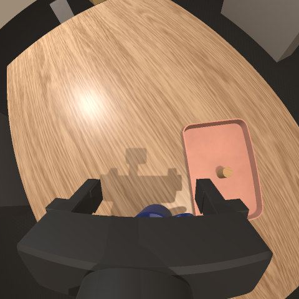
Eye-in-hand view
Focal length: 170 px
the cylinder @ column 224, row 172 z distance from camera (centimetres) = 29.6
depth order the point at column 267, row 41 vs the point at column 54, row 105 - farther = point at column 267, row 41
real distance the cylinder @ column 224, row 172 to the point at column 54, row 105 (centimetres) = 46.1
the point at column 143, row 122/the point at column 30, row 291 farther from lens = point at column 30, row 291
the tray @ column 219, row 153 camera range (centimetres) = 34.7
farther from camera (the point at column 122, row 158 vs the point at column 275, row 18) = point at column 275, row 18
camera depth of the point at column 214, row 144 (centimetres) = 35.2
